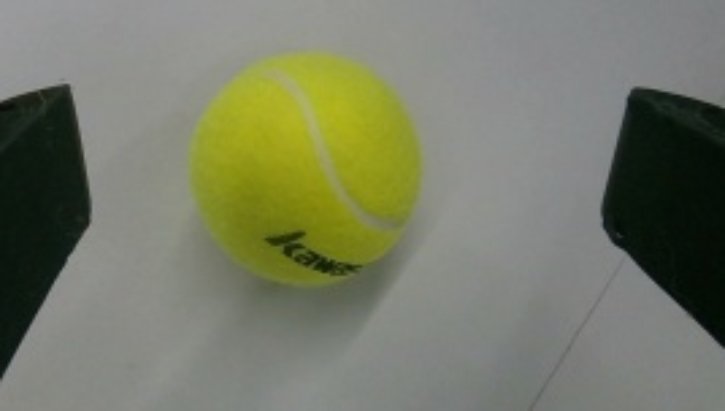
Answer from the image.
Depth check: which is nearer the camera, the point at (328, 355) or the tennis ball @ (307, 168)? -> tennis ball @ (307, 168)
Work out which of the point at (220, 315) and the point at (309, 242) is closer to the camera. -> point at (309, 242)
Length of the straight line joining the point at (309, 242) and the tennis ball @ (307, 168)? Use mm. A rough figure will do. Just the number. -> 19
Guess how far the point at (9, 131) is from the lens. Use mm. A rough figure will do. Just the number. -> 73
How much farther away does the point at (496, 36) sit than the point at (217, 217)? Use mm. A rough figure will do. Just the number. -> 93
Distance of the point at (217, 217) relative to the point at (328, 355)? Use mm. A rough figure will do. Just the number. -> 61
